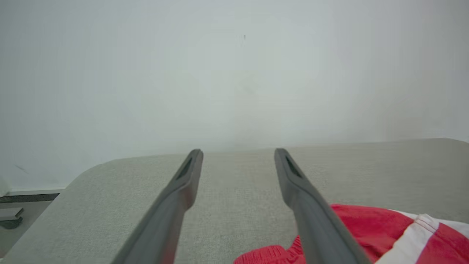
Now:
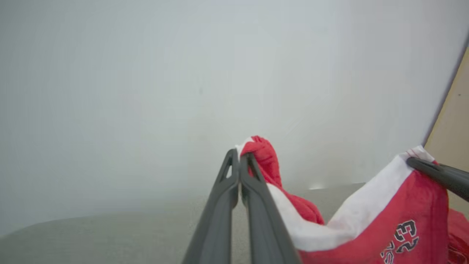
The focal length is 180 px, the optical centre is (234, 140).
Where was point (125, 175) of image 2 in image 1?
[177, 133]
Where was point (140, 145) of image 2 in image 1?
[188, 104]
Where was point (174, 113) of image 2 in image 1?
[216, 69]
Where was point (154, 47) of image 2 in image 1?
out of view
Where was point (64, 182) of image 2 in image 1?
[130, 140]
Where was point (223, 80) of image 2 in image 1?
[265, 27]
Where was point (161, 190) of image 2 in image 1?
[209, 147]
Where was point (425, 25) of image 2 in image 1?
out of view
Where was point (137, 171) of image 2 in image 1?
[187, 129]
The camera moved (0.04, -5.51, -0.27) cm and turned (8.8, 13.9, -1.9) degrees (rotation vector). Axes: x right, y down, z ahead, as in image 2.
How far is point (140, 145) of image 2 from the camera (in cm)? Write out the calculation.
Match in image 1: (188, 104)
Lens distortion: small
Corrected for the turn = (188, 104) rotated by (-8.8, -13.9, 1.9) degrees = (140, 128)
Disparity in y = 128 − 145 = -17 px
Pixels from centre = 128 − 140 = -12 px
Depth = (focal length × move down − pixels from centre × move ahead) / disparity = (180 × (-5.51) − (-12) × (-0.27)) / (-17) = (-991.8 − 3.24) / (-17) = -995.04 / (-17) = 58.5 cm
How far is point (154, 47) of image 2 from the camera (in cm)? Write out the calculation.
Match in image 1: out of view, so can't triangulate
Estimated depth ≈ 49.7 cm
